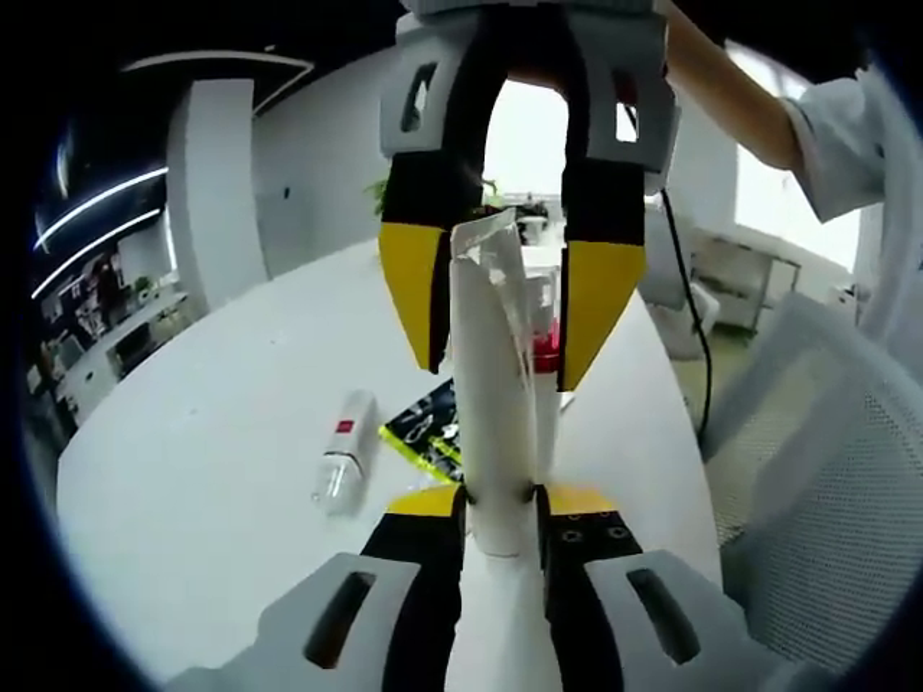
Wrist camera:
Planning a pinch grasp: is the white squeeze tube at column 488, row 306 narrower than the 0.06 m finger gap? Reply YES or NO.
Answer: YES
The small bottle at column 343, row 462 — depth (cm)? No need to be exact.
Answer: ~20 cm
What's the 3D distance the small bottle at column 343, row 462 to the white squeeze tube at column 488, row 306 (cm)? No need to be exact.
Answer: ~19 cm
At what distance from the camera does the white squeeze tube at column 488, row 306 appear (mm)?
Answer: ~77 mm
